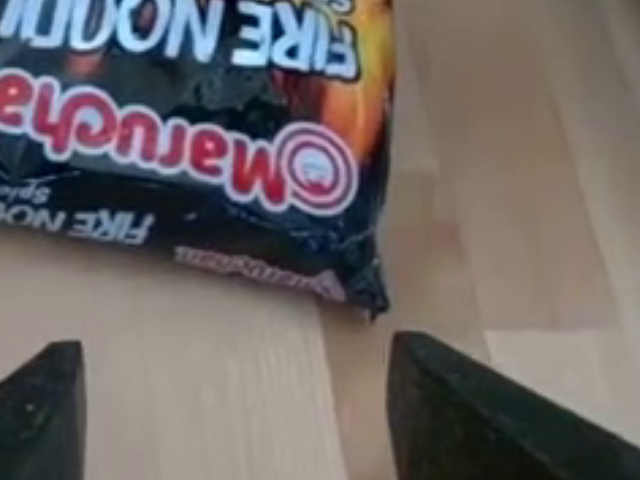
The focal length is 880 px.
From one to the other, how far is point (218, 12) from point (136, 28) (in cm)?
2.1

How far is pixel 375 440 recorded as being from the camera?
21.3 cm

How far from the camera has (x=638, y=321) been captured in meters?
0.265

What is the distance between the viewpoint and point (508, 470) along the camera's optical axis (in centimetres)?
8.2

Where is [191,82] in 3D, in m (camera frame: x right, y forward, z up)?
(-0.029, 0.197, 0.035)

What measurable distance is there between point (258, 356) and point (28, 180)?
0.068 m

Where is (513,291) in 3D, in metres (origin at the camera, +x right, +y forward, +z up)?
(0.050, 0.250, -0.014)

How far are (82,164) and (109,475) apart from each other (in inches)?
2.61

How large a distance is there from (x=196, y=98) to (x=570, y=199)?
126 millimetres

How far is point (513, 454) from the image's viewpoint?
0.266 feet

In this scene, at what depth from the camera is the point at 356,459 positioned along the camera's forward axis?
20.9 centimetres

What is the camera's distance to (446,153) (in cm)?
25.9

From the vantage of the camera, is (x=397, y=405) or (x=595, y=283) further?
(x=595, y=283)

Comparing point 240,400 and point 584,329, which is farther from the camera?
point 584,329

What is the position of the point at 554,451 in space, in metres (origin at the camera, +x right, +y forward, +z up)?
(0.019, 0.081, -0.018)

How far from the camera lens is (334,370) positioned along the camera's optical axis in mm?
216

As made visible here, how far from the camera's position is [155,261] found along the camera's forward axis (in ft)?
0.676

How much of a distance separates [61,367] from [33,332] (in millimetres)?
99

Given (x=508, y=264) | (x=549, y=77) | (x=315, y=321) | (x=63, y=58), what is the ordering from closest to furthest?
1. (x=63, y=58)
2. (x=315, y=321)
3. (x=508, y=264)
4. (x=549, y=77)

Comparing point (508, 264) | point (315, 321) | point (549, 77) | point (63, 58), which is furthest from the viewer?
point (549, 77)

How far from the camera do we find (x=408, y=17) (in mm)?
276

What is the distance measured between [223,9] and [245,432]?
98 millimetres

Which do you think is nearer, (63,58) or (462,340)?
(63,58)
